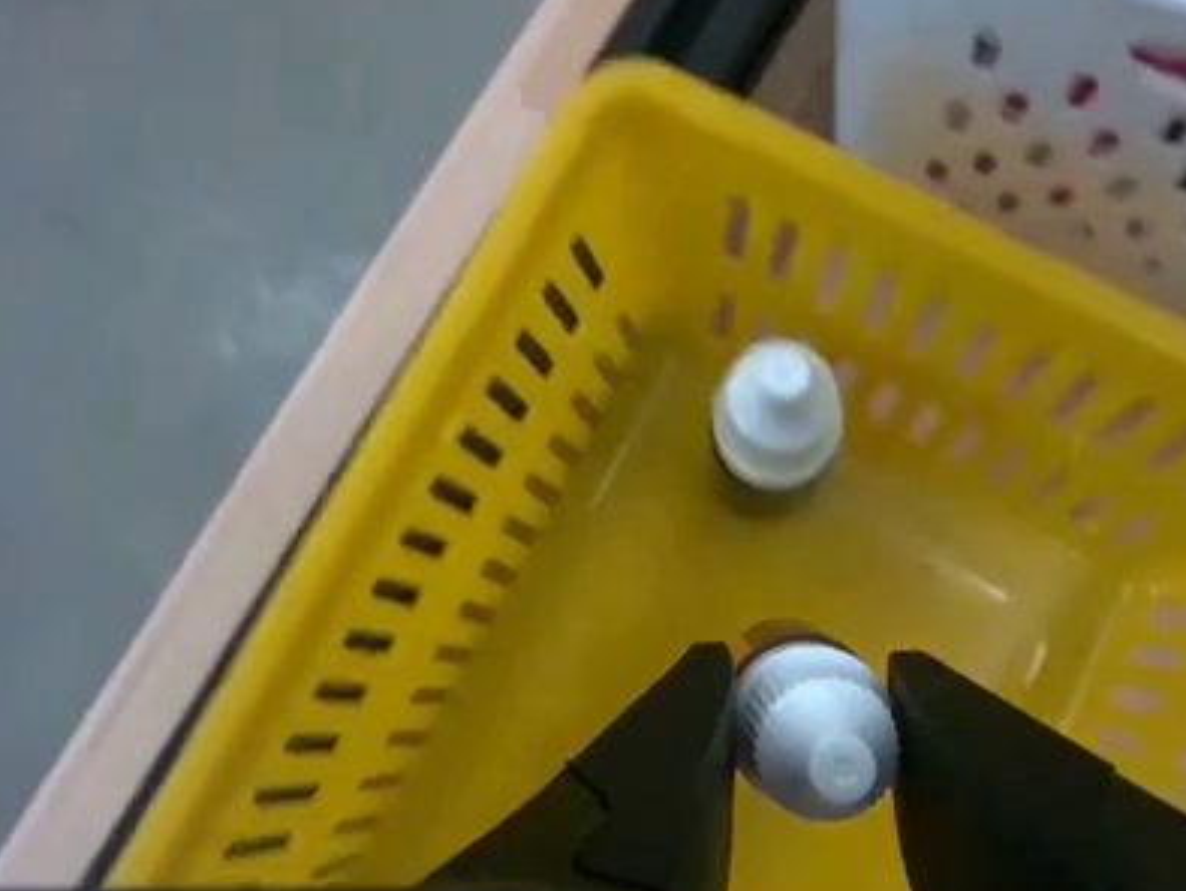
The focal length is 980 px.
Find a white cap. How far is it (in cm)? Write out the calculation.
Position in the image: (778, 401)
Opposite edges: (714, 415), (841, 415)
Size in the image = 841 - 714 = 127 px
Physical size ≈ 1.6 cm
Distance from the camera = focal length × physical size / size in the image = 980 × 1.6 / 127 = 12.3 cm
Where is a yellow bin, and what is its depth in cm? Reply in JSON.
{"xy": [1112, 519], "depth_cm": 14.9}
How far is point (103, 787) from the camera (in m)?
0.16
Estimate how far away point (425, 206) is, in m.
0.17
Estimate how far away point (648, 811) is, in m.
0.07
